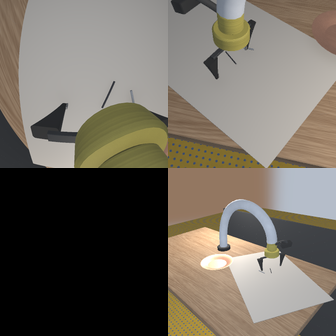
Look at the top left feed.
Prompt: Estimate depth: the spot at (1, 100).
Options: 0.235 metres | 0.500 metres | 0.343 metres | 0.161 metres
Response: 0.161 metres

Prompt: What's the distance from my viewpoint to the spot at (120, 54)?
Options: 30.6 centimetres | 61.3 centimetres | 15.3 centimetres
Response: 15.3 centimetres

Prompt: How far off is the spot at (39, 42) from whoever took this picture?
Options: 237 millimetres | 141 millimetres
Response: 141 millimetres

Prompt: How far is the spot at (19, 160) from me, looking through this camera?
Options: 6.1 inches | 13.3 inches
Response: 13.3 inches

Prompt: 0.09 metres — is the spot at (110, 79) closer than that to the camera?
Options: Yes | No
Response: No

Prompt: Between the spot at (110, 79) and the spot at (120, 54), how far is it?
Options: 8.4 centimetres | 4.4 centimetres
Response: 4.4 centimetres

